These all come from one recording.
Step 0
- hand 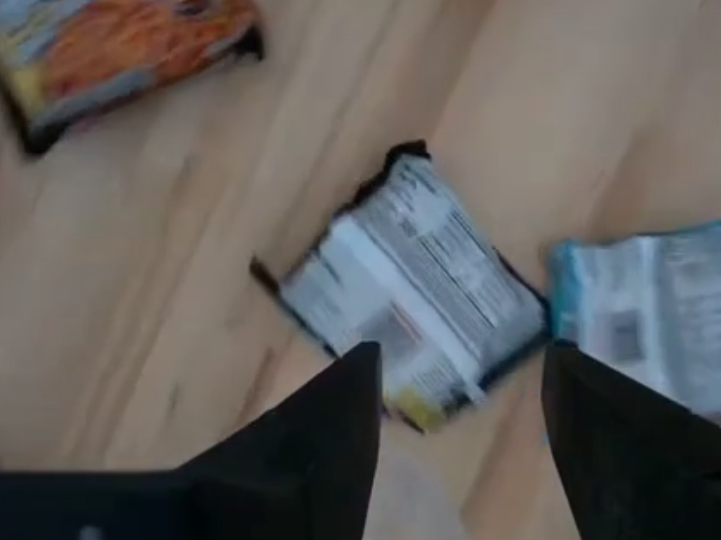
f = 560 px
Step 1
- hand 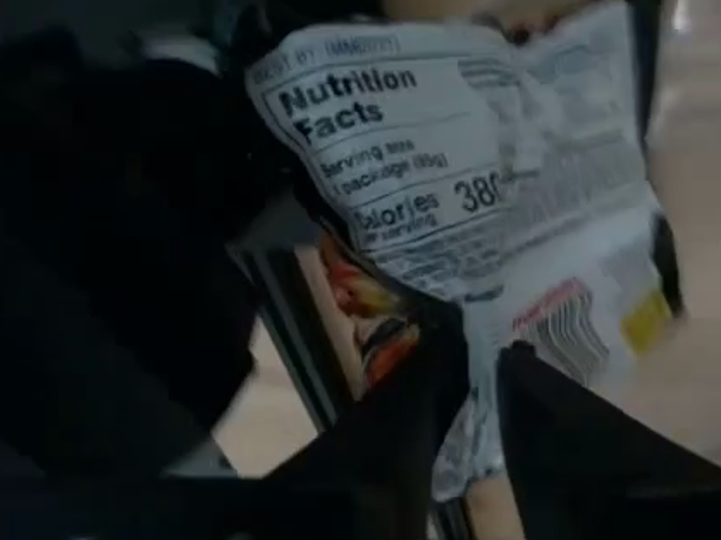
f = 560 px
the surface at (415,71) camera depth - 101 mm
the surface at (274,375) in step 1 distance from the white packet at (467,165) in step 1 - 249 mm
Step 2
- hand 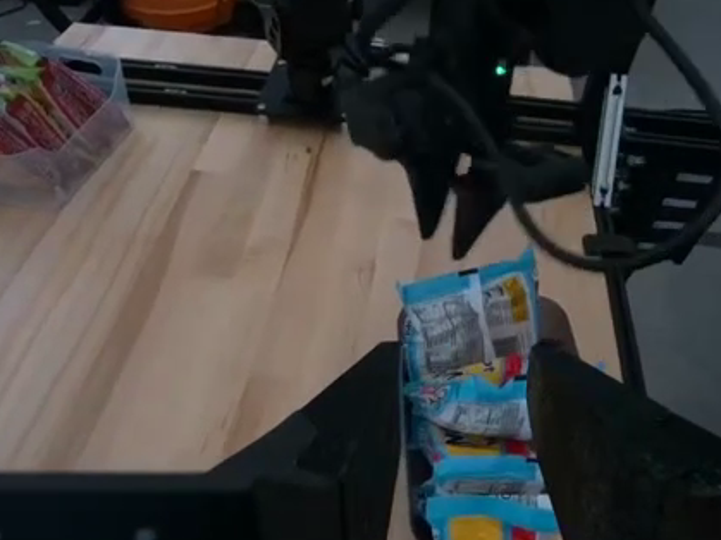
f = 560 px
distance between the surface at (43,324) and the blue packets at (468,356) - 392 mm
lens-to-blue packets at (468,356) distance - 449 mm
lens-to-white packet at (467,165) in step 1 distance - 106 mm
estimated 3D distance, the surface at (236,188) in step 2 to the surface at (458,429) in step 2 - 400 mm
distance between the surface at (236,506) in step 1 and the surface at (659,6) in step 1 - 172 mm
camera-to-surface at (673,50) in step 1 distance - 155 mm
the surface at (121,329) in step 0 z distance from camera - 302 mm
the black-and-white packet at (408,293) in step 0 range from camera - 274 mm
